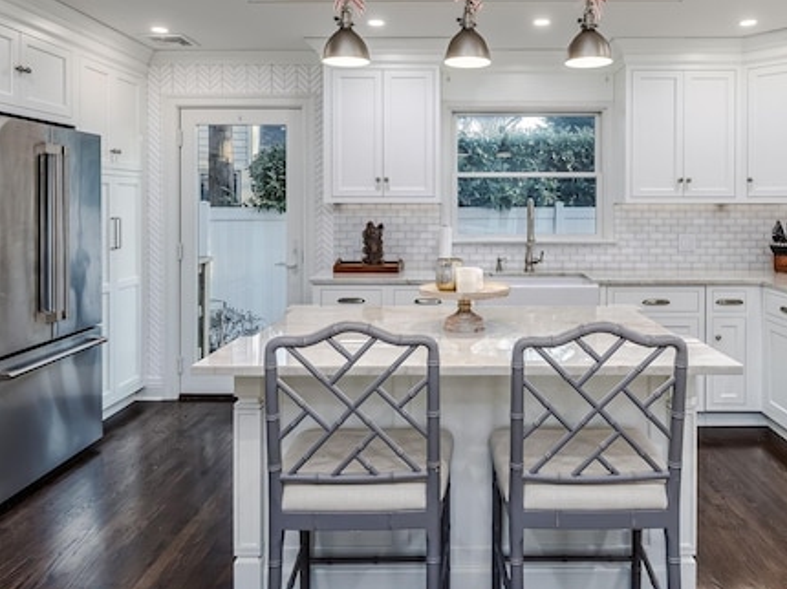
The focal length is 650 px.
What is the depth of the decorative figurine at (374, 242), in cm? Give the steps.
Edge pixels: (371, 220), (371, 264)
True size ≈ 31.5 cm
Size in pixels = 264 − 220 = 44 px
Depth = focal length × true size ÷ size in pixels = 650 × 31.5 ÷ 44 = 465.3 cm
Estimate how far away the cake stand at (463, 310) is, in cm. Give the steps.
Edge pixels: (420, 293), (509, 291)
True size ≈ 33.2 cm
Size in pixels = √((509 − 420)² + (293 − 291)²) = 89 px
Depth = focal length × true size ÷ size in pixels = 650 × 33.2 ÷ 89 = 242.5 cm
